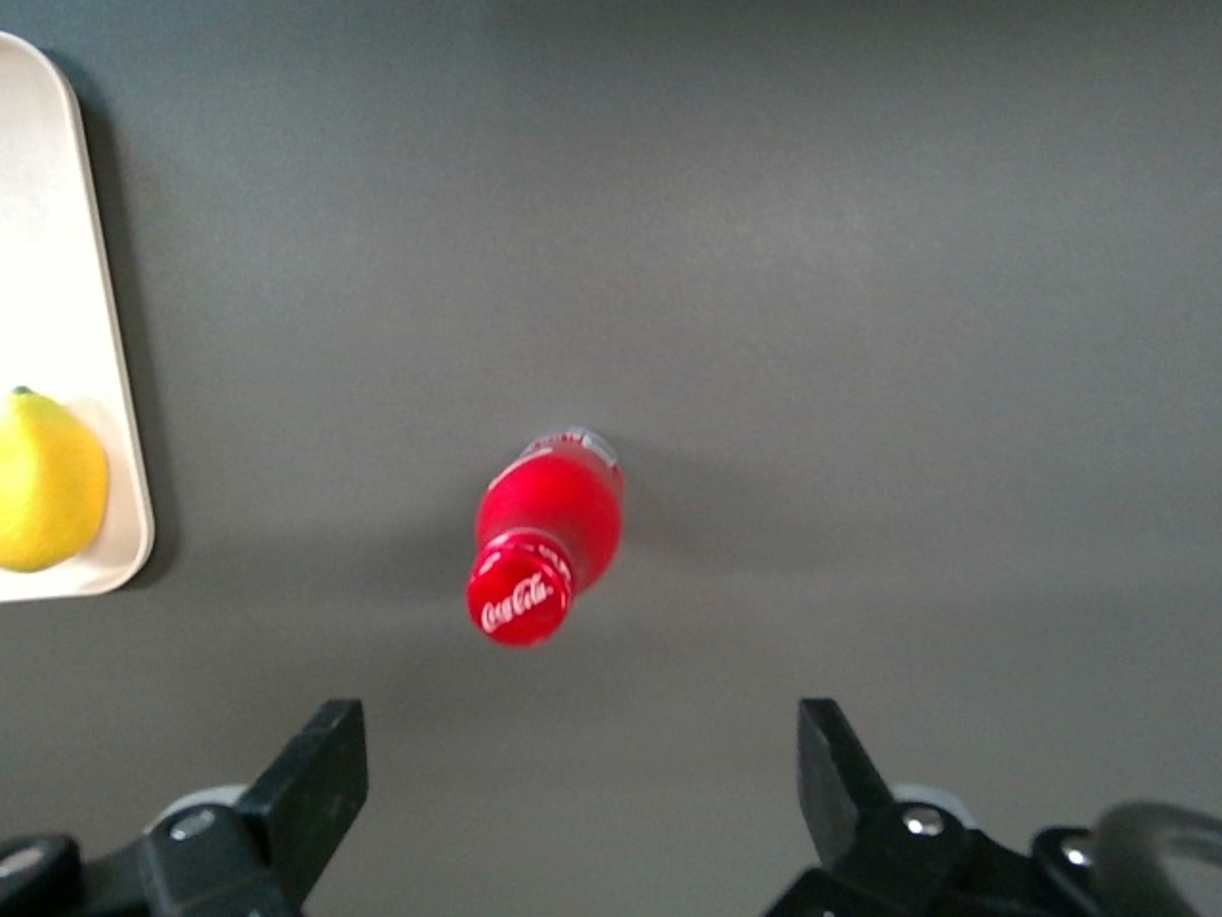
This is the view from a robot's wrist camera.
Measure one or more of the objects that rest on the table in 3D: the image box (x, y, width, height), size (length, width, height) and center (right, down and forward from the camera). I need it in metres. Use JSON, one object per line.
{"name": "red Coca-Cola bottle", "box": [468, 428, 154, 218], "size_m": [0.042, 0.041, 0.172], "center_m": [-0.017, 0.014, 0.271]}

